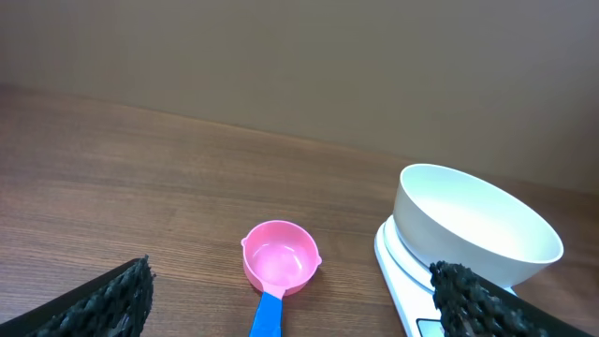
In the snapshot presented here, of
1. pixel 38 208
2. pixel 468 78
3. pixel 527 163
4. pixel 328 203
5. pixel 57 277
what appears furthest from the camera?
pixel 527 163

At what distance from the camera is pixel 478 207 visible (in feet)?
1.284

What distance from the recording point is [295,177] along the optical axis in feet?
1.611

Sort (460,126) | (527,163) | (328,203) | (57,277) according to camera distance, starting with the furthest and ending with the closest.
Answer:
(527,163), (460,126), (328,203), (57,277)

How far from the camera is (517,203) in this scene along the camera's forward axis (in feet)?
1.188

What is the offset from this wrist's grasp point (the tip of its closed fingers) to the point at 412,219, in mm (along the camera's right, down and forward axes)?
(115, 17, 212)

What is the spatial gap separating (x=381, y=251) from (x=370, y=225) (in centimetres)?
7.5

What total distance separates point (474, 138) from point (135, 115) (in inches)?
27.22

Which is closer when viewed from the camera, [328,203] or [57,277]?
[57,277]

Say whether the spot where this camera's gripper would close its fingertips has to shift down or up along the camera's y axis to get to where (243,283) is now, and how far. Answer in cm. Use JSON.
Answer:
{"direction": "down", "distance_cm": 7.7}

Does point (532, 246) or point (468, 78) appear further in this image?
point (468, 78)

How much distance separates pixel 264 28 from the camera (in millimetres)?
526

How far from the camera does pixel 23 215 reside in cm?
30.0

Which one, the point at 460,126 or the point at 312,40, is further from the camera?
the point at 460,126

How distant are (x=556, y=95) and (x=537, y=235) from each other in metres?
0.463

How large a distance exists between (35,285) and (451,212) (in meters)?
0.447

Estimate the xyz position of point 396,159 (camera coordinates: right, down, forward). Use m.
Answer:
(0.209, -0.021, 0.658)

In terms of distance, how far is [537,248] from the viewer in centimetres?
31.8

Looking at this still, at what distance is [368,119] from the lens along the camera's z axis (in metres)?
0.624

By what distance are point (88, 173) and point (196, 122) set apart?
233 millimetres

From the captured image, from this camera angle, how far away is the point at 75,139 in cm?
43.7

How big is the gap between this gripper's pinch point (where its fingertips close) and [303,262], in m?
0.225

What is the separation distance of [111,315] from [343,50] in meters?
0.554

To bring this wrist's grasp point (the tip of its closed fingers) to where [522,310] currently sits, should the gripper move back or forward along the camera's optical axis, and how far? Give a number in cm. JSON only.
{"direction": "back", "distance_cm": 3.0}

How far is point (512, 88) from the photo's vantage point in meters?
0.611

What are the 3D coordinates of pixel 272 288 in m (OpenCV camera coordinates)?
(-0.024, 0.103, 0.263)

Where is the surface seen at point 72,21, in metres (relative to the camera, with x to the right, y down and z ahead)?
(-0.378, -0.245, 0.500)
